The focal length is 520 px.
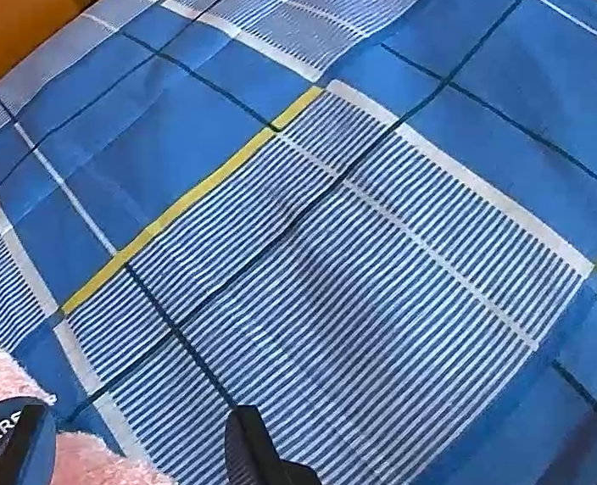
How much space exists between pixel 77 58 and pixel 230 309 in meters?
0.220

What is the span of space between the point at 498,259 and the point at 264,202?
0.098m

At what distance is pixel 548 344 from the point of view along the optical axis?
16.5 centimetres

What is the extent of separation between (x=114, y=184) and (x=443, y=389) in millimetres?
176

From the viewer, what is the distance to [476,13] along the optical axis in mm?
254

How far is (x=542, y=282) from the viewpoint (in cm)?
17.7

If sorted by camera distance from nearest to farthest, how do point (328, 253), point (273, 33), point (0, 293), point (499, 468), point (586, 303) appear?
point (499, 468) → point (586, 303) → point (328, 253) → point (0, 293) → point (273, 33)

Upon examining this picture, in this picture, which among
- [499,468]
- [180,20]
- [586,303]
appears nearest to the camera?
[499,468]

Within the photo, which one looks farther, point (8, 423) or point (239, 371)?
point (239, 371)

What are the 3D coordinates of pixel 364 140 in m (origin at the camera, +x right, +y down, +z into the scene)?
(0.030, -0.044, 0.226)

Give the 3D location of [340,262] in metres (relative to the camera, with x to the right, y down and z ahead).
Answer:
(0.016, 0.007, 0.198)

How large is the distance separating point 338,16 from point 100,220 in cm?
17.0

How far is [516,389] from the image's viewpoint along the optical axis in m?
0.160

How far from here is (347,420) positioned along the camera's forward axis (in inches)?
6.61

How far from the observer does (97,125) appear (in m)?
0.267

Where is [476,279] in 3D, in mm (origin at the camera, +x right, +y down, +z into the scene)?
(66, 12, 184)

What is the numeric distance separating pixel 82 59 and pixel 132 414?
238 mm

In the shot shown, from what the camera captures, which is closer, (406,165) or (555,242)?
(555,242)

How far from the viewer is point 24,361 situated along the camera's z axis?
0.659 feet

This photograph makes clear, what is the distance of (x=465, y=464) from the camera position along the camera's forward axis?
0.151 meters

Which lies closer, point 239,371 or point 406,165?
point 239,371

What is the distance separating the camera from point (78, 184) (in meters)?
0.248

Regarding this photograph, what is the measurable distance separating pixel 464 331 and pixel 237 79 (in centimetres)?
16.8
